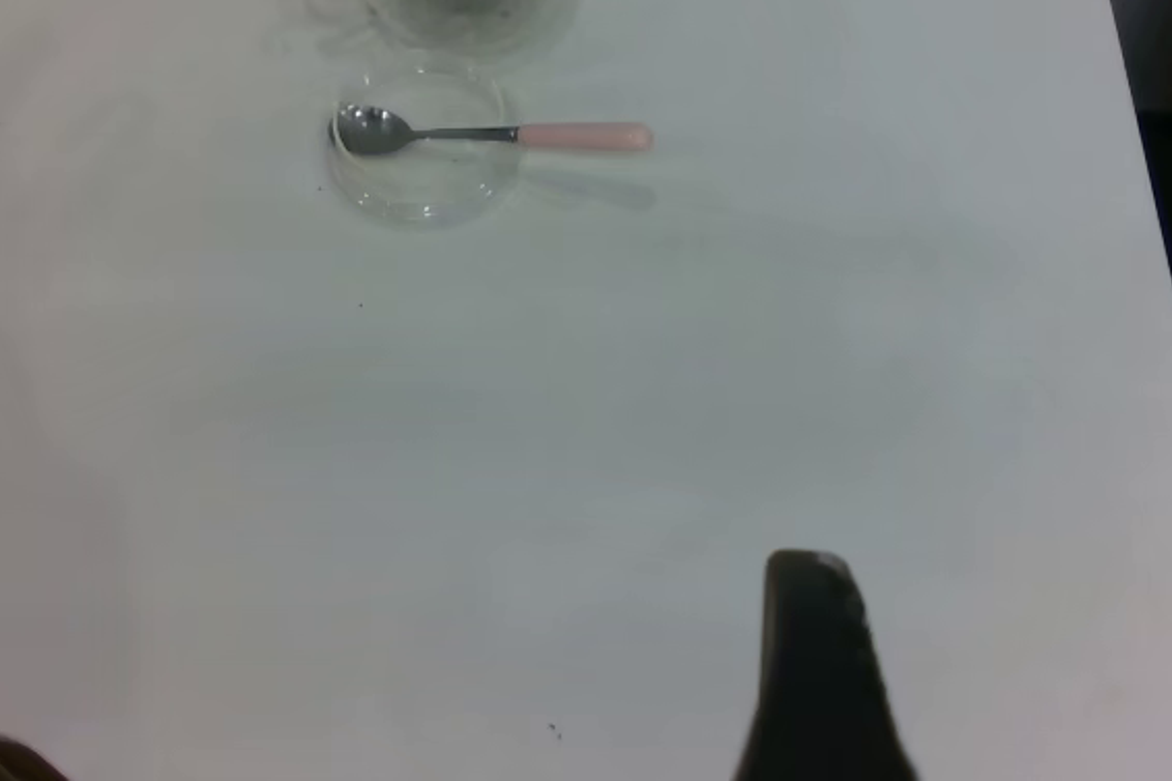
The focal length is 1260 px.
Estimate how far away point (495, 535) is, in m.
0.474
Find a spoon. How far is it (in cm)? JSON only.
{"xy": [369, 129], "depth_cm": 55.6}
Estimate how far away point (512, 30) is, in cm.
59.2
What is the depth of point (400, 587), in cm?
46.3
